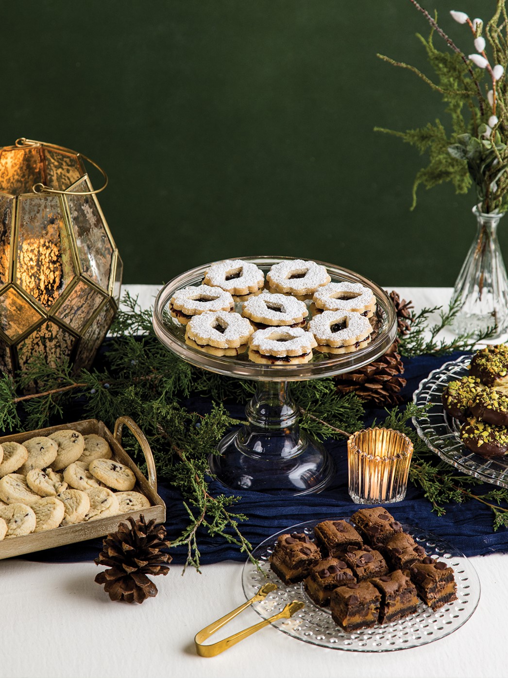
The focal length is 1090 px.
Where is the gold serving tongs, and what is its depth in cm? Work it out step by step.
Position in the image: (246, 631)
Edge pixels: (196, 647), (296, 600)
Apparent size = √((296 - 196)² + (647 - 600)²) = 110 px
True size ≈ 10.4 cm
Distance = focal length × true size / apparent size = 1090 × 10.4 / 110 = 103.1 cm
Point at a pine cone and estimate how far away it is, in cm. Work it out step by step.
Position in the image: (133, 560)
Edge pixels: (116, 599), (150, 520)
Apparent size = √((150 - 116)² + (599 - 520)²) = 86 px
True size ≈ 8.4 cm
Distance = focal length × true size / apparent size = 1090 × 8.4 / 86 = 106.5 cm
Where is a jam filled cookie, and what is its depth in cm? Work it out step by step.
Position in the image: (345, 298)
Edge pixels: (313, 295), (375, 301)
Apparent size = √((375 - 313)² + (301 - 295)²) = 62 px
True size ≈ 7.2 cm
Distance = focal length × true size / apparent size = 1090 × 7.2 / 62 = 126.6 cm
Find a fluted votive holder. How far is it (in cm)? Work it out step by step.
Position in the image: (378, 466)
Edge pixels: (374, 503), (382, 428)
Apparent size = √((382 - 374)² + (503 - 428)²) = 75 px
True size ≈ 8.2 cm
Distance = focal length × true size / apparent size = 1090 × 8.2 / 75 = 119.2 cm
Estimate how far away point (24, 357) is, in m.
1.36
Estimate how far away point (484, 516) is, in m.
1.18
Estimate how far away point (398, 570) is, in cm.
104.4
